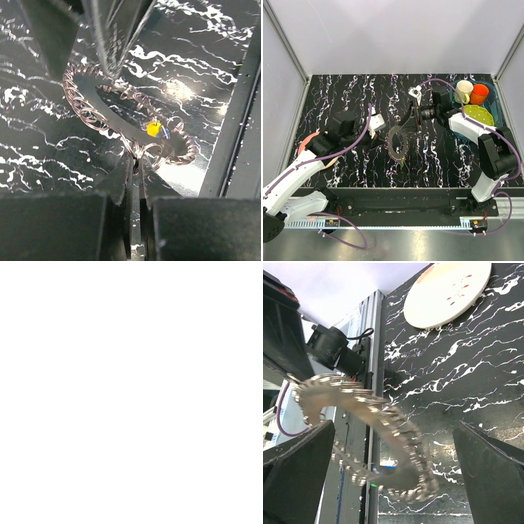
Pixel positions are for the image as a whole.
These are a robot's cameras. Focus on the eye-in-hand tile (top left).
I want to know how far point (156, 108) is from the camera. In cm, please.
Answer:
About 39.2 centimeters.
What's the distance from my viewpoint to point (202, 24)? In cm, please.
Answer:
That's 43.5 centimeters.
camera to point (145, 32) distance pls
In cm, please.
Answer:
Point (145, 32) sits about 43.0 centimeters away.
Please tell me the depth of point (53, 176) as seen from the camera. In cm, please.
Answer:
The depth is 36.4 centimeters.
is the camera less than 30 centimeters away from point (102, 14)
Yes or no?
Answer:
yes
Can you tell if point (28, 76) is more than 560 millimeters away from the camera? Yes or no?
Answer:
no
